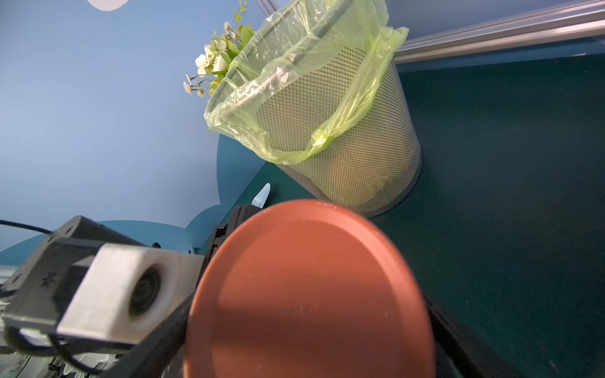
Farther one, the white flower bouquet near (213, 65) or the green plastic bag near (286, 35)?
white flower bouquet
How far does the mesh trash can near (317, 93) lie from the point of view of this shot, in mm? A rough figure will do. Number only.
207
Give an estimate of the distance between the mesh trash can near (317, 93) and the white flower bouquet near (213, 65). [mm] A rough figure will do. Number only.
399
